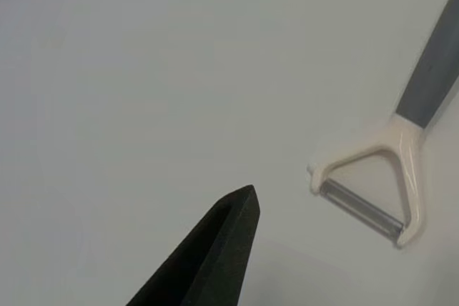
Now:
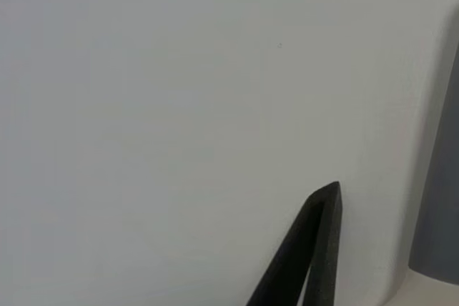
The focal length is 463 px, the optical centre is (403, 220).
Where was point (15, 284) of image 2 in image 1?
[221, 87]
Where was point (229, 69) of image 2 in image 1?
[341, 0]
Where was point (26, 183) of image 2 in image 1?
[236, 40]
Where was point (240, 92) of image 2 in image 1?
[343, 13]
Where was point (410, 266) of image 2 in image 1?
[398, 113]
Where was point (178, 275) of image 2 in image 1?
[292, 99]
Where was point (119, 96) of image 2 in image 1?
[287, 4]
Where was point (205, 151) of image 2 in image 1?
[319, 40]
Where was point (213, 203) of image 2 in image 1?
[317, 67]
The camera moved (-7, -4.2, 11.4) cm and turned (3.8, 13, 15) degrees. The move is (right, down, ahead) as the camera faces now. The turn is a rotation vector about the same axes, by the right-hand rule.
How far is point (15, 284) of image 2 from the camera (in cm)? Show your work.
In image 1: (221, 87)
Lens distortion: too large to triangulate
Depth by eye ~ 13.3 cm
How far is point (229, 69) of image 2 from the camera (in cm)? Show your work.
In image 1: (341, 0)
Lens distortion: small
Corrected for the turn = (341, 0) rotated by (-3.8, -13, -15) degrees = (178, 60)
Disparity in x = 178 - 229 = -51 px
Pixels from centre = 178 - 403 = -225 px
Depth = (focal length * move right - pixels from centre * move ahead) / disparity = (463 * (-7) - (-225) * 11.4) / (-51) = (-3241 - (-2565)) / (-51) = -676 / (-51) = 13.3 cm
